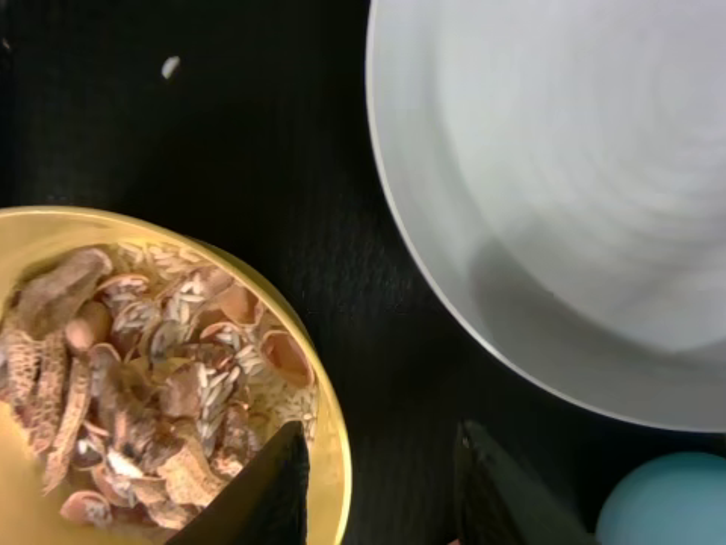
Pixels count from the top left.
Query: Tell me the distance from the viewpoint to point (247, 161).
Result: 14.3 centimetres
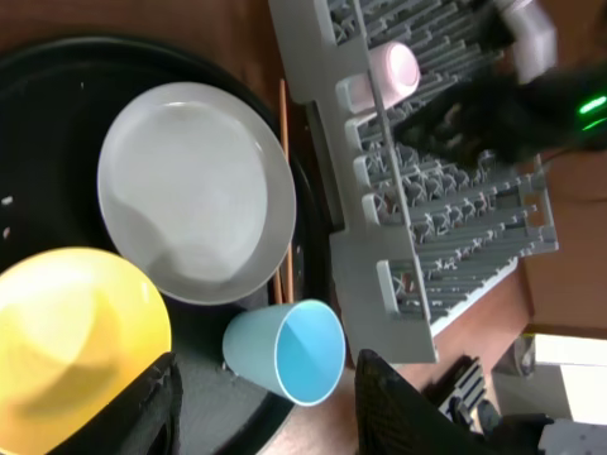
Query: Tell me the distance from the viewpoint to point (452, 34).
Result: 66.7 centimetres
